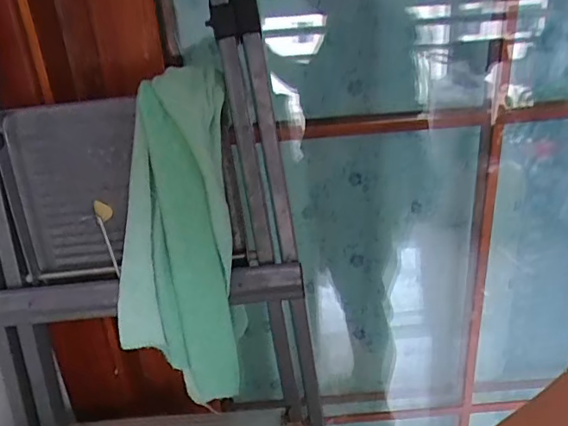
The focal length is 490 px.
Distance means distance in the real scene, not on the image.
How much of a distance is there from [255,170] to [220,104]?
0.073m

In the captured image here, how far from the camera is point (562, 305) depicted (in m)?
1.022

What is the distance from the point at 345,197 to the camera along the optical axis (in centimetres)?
82.9

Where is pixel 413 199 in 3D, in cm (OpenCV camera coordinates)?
(22.0, -2.3, 83.5)

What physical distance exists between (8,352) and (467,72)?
253.6 centimetres

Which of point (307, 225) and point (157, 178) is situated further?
point (307, 225)

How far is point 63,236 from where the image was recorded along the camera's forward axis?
543mm

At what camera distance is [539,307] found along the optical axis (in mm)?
996

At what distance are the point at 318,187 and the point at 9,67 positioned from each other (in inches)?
21.31

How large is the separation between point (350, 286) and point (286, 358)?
14.20 inches

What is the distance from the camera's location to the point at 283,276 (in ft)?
1.704

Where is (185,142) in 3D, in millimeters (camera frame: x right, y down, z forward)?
(-93, -66, 465)

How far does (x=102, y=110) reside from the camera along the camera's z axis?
1.622 ft

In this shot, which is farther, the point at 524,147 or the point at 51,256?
the point at 524,147

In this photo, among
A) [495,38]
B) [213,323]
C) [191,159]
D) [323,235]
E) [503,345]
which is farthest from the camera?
[495,38]

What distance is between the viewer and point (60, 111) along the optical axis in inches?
19.56

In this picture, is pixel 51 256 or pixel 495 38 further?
pixel 495 38

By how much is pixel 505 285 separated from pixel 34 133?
832 mm

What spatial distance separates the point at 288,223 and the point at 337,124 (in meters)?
0.208

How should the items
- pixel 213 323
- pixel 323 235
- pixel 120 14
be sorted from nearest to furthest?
pixel 213 323 < pixel 120 14 < pixel 323 235

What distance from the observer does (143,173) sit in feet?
1.593

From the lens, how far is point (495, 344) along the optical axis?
0.979 metres

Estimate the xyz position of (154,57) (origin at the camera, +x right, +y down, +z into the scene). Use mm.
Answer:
(-162, -196, 621)
